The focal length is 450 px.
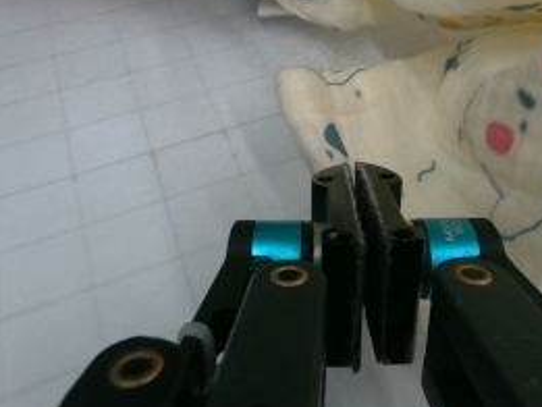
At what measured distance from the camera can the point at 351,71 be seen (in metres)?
0.16

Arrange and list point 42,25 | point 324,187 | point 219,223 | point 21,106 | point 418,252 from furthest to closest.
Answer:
point 42,25, point 21,106, point 219,223, point 324,187, point 418,252

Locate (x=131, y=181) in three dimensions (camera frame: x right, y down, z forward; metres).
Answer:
(-0.042, -0.007, 0.142)

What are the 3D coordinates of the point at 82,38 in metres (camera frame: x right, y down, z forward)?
(-0.073, -0.065, 0.179)

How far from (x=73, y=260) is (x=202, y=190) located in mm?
40

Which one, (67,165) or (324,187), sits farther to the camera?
(67,165)

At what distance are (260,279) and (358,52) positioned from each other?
12.6cm

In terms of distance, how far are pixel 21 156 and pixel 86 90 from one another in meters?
0.03

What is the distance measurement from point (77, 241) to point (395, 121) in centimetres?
9.9

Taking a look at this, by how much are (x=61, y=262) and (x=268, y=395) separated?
0.321 ft

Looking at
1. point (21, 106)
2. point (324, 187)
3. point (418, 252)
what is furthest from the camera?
point (21, 106)

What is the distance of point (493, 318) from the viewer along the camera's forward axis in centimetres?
5.7

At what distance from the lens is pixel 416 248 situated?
75mm

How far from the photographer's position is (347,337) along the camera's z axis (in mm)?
82

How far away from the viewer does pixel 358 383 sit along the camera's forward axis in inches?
4.25

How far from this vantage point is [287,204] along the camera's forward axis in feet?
0.44

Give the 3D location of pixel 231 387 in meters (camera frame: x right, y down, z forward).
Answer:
(-0.004, 0.020, 0.051)

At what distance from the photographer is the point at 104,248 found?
13.0cm

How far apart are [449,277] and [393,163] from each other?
2.40 inches

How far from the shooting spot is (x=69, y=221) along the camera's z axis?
13.5 centimetres

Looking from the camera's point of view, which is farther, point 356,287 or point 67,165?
point 67,165

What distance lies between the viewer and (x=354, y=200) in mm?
92

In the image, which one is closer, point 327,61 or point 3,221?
point 3,221
